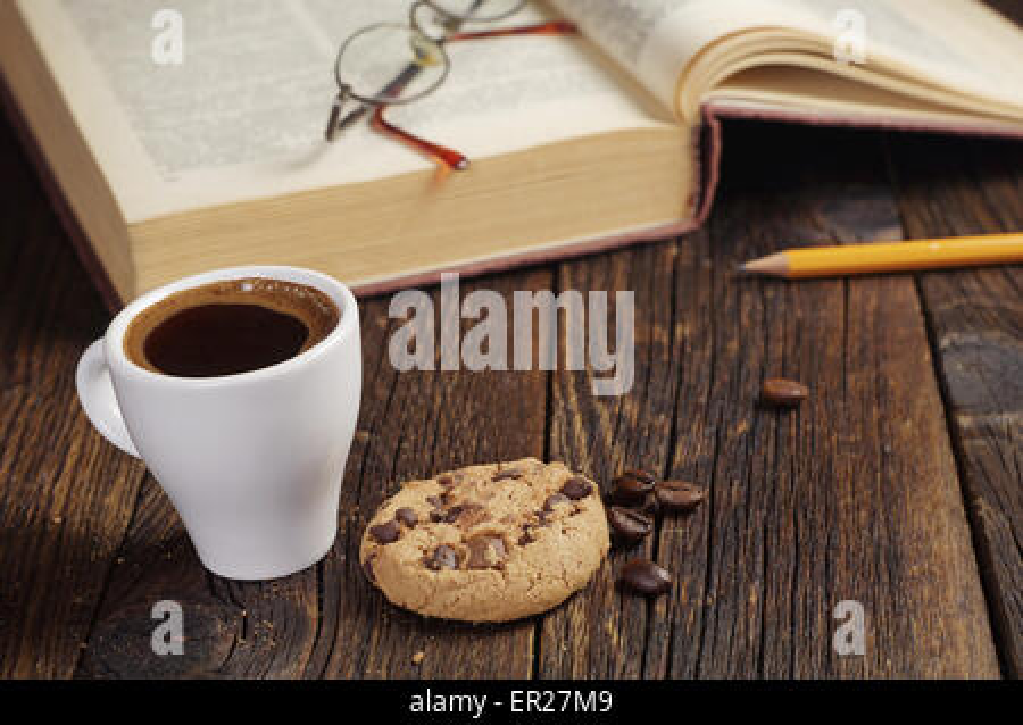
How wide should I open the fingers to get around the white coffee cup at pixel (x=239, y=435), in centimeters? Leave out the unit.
6.1
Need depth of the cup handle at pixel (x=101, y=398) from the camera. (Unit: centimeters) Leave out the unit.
49.2
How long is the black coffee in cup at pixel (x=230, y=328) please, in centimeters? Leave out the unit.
5.0
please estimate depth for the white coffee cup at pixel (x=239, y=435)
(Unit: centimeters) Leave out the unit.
45.9
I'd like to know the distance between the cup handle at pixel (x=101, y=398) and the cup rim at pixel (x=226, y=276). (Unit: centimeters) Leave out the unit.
4.3
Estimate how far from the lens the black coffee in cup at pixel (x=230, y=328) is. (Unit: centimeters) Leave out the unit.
47.7
